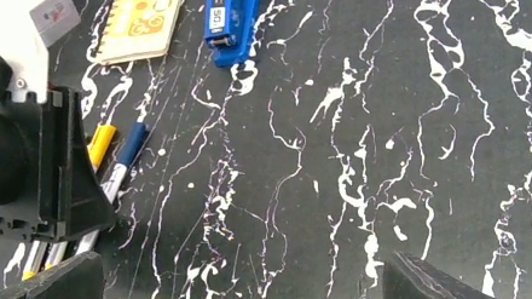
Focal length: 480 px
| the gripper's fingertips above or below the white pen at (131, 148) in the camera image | Below |
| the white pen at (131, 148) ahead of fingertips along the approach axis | 0.22 metres |
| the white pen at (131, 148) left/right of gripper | Left |
